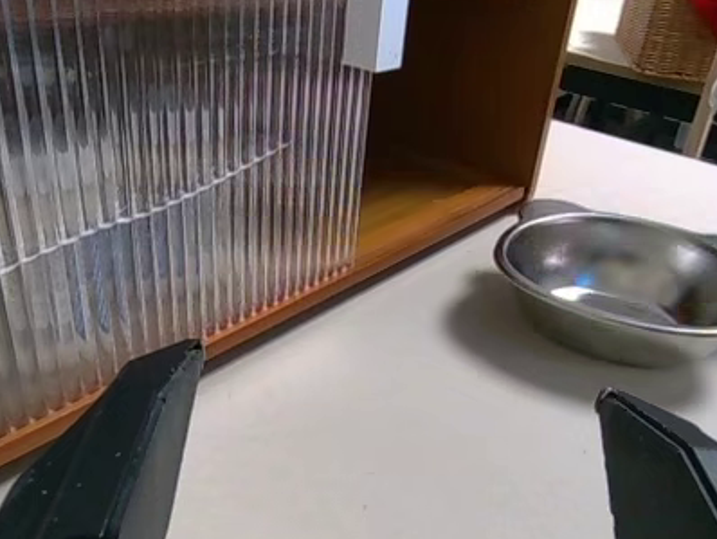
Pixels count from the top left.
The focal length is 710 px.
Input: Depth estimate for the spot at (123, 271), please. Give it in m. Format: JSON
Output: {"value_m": 0.276}
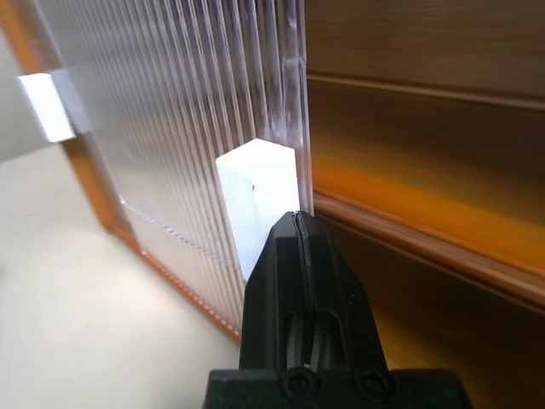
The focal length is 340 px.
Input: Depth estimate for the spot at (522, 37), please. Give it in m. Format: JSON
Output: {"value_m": 0.078}
